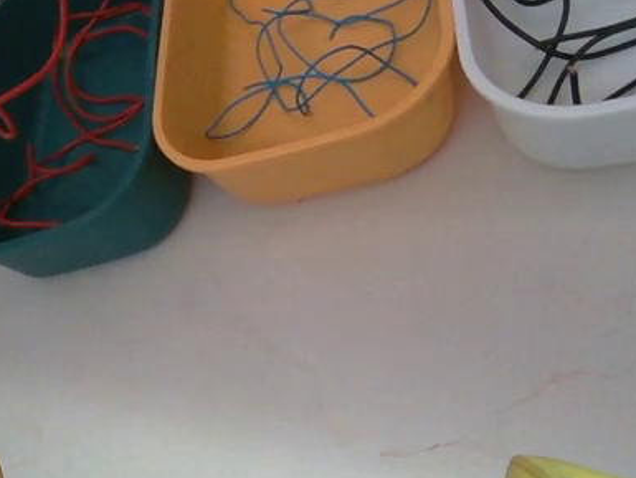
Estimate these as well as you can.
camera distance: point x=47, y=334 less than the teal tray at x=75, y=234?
No.
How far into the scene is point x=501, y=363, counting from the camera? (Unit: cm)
29.7 centimeters from the camera.
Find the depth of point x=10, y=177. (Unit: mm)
It's about 452 millimeters away.
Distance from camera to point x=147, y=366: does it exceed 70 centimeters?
No.
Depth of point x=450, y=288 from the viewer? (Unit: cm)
Approximately 32.1 centimeters.
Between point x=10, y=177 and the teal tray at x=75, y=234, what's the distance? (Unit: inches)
I get 5.6 inches.
